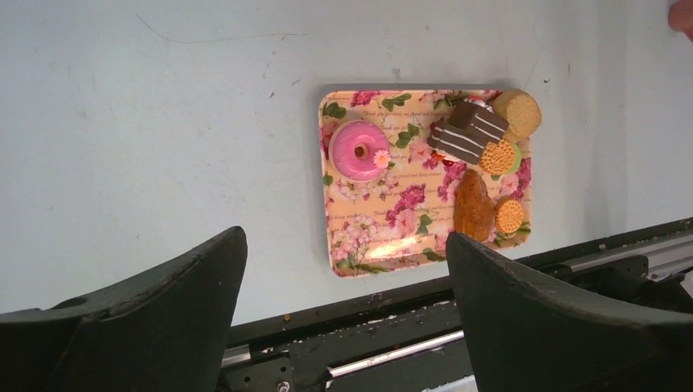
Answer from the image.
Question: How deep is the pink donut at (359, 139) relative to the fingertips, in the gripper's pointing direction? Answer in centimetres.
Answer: roughly 20.8 centimetres

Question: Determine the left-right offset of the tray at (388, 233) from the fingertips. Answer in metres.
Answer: right: 0.052 metres

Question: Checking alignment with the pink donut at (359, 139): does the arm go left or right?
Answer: right

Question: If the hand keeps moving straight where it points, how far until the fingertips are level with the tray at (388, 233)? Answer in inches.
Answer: roughly 6.3 inches

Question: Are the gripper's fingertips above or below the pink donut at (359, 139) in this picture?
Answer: below

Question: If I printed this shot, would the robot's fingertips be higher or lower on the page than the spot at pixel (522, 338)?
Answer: higher

